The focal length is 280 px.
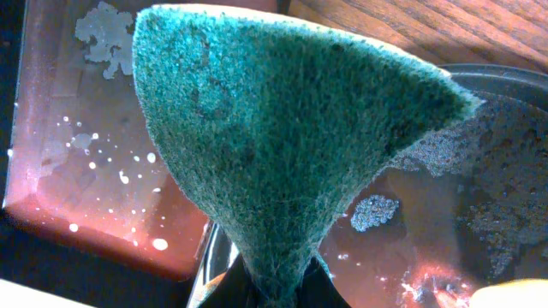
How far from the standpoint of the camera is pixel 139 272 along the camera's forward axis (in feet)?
0.772

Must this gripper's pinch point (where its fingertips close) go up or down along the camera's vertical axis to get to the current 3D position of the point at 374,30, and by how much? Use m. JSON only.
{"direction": "up", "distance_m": 0.120}

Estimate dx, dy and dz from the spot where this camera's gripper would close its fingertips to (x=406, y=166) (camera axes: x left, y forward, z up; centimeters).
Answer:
(-10.0, 11.5, 2.5)

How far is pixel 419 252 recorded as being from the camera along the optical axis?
227mm

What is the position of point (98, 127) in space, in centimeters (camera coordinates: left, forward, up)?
(13.7, 21.3, 2.1)

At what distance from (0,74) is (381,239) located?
30.4 centimetres

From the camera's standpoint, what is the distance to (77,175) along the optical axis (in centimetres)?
22.3

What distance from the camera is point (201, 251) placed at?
0.234 metres

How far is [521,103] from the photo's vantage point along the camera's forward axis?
196 mm

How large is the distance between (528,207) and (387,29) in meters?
0.177

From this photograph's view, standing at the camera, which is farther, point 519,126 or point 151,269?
point 151,269

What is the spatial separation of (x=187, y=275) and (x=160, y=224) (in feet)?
0.167

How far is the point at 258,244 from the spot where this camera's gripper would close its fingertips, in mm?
30

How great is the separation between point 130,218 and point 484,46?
0.298 metres

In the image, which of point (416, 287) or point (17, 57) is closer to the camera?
point (17, 57)

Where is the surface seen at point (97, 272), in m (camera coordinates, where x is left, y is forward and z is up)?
(0.146, 0.224, -0.096)

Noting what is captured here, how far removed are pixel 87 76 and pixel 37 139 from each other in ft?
0.220

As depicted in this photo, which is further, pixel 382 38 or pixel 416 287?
pixel 416 287

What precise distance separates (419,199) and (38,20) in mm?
310

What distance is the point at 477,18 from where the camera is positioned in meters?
0.186

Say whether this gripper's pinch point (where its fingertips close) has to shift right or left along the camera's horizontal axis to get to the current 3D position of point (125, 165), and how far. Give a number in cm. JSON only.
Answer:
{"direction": "left", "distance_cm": 11.9}

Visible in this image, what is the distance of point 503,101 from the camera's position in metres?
0.196

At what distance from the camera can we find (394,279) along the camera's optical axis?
0.769 feet

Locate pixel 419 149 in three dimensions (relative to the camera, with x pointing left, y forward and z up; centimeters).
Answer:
(-10.7, 20.7, 0.4)

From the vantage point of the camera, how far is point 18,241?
0.220 m
